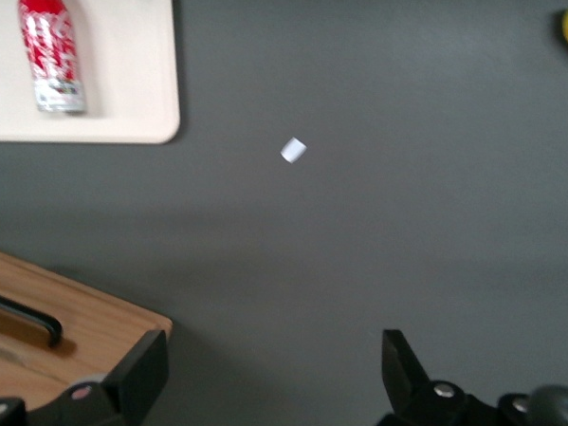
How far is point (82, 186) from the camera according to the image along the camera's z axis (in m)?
0.518

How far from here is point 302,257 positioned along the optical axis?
518 millimetres

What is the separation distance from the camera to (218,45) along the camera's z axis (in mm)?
454

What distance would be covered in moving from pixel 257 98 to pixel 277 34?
7.9cm

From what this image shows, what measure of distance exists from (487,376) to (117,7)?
72.9 cm

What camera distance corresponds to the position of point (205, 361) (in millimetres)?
579

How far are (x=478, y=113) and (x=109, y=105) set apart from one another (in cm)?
47.5

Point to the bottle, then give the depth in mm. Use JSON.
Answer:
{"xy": [48, 47], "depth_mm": 451}

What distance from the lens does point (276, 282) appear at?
532 mm

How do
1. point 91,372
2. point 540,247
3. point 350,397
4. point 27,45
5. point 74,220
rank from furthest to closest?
point 350,397
point 74,220
point 540,247
point 27,45
point 91,372

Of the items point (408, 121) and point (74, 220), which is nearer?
point (408, 121)

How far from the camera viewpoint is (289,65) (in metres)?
0.452

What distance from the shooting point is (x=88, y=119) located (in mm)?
490

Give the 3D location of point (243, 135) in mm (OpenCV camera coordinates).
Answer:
(-53, -102, 480)

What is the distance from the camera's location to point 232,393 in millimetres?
591

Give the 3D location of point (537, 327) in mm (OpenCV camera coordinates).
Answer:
(369, 167, 519)

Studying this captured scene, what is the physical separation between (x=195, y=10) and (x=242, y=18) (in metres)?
0.058

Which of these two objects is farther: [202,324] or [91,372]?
[202,324]
